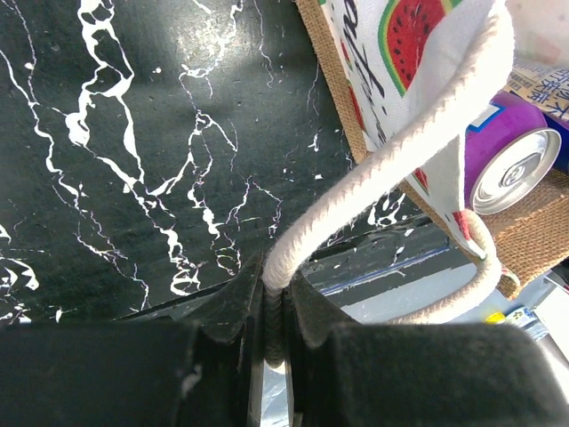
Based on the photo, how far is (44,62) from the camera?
171 millimetres

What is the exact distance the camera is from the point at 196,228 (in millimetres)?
280

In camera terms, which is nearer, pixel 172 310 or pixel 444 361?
pixel 444 361

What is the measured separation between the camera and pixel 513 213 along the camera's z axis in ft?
0.687

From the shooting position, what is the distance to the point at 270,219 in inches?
12.01

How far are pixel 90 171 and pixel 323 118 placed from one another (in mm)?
161

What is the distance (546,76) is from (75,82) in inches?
10.88

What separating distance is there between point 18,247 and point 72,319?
0.093 metres

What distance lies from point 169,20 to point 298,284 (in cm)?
15.6

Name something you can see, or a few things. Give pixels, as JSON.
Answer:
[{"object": "rope handle", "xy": [400, 142]}]

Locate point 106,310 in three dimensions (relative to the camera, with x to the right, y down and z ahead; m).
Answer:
(-0.151, 0.083, 0.304)

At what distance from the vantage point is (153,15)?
0.175 meters

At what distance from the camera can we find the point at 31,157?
19.8 cm

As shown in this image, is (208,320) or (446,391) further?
(208,320)

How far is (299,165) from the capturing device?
27.6cm

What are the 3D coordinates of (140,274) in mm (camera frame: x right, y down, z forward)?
(-115, 49, 290)

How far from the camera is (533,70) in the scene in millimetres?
234

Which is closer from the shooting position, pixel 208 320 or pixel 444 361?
pixel 444 361
